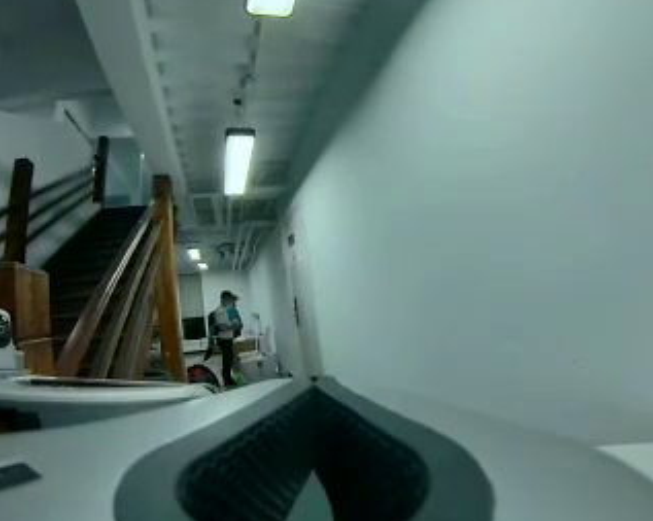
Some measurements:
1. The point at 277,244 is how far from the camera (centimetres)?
414.3 centimetres
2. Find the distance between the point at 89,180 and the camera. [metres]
3.790 metres
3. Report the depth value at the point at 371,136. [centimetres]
147.3 centimetres
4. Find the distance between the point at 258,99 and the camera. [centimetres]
203.2 centimetres
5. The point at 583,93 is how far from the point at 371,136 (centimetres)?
105.7 centimetres
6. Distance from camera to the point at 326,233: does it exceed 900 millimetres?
Yep
